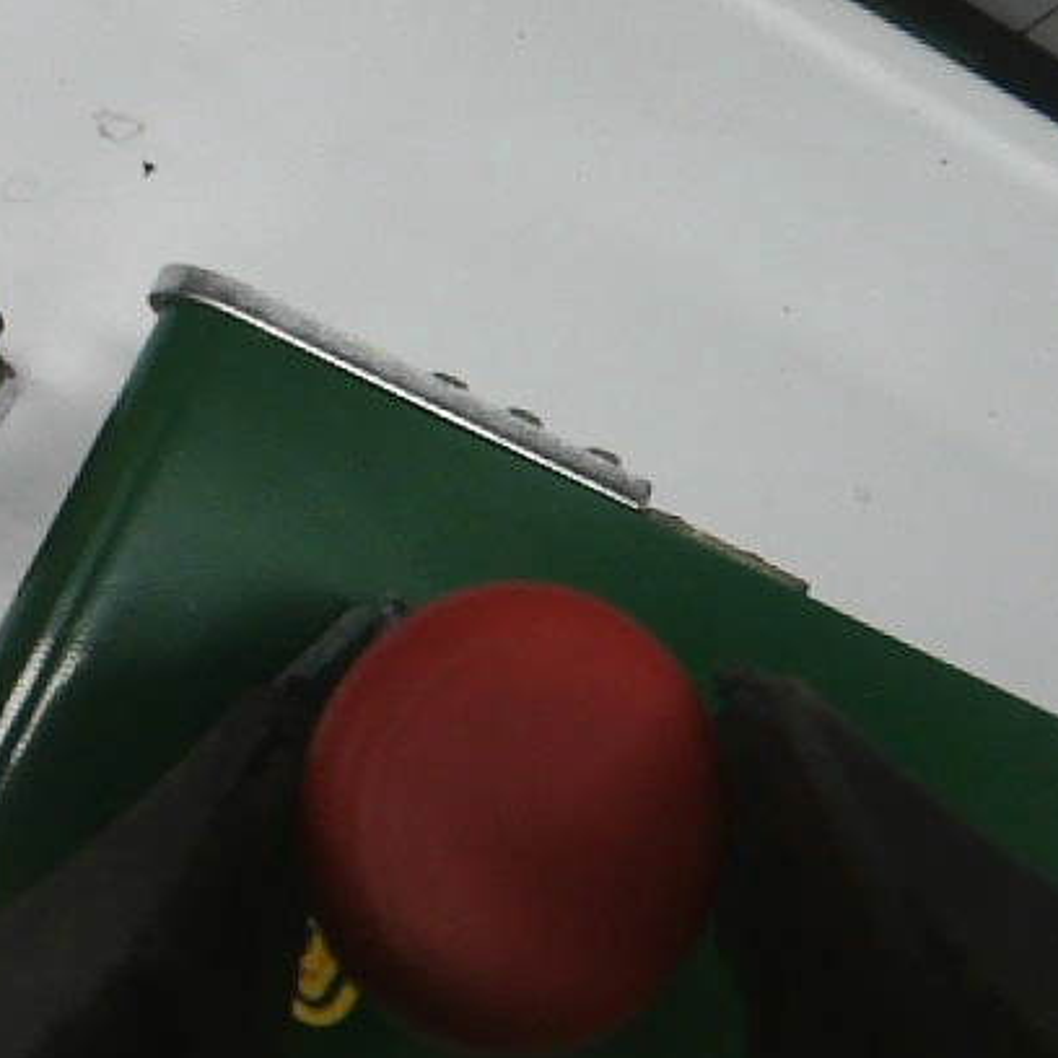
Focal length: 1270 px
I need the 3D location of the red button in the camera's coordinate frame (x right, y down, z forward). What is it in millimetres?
(0, 26, 108)

